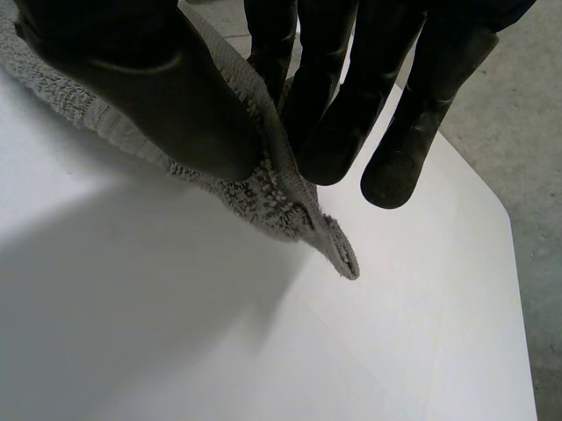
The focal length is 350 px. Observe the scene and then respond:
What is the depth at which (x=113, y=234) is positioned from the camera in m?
0.147

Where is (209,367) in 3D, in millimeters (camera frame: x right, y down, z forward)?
(-29, 67, 144)

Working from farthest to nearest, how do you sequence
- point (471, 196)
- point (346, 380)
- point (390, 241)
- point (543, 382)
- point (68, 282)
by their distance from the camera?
1. point (543, 382)
2. point (471, 196)
3. point (390, 241)
4. point (346, 380)
5. point (68, 282)

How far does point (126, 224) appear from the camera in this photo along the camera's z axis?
0.153m

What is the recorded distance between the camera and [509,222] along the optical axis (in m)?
0.594

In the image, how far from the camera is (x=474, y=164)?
0.626 m

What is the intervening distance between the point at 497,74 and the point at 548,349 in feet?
1.876

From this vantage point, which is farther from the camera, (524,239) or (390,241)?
(524,239)

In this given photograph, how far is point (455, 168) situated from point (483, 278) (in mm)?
239

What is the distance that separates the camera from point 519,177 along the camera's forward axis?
1.975ft

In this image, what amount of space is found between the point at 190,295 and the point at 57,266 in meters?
0.053

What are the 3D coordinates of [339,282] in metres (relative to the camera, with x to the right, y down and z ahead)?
(0.039, 0.048, 0.219)

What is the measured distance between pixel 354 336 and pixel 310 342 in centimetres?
3.6

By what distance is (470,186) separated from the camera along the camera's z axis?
554mm

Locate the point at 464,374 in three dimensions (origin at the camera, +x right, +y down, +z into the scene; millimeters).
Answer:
(141, 126, 259)

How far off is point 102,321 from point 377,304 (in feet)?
0.551

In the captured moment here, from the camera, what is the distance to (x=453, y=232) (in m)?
0.393

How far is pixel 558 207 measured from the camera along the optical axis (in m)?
0.594

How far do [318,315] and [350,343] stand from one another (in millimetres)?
27

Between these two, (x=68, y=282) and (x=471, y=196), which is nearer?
(x=68, y=282)

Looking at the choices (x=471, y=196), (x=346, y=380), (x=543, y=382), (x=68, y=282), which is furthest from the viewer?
(x=543, y=382)

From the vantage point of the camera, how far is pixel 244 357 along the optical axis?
0.510 ft

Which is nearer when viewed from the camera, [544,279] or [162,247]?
[162,247]
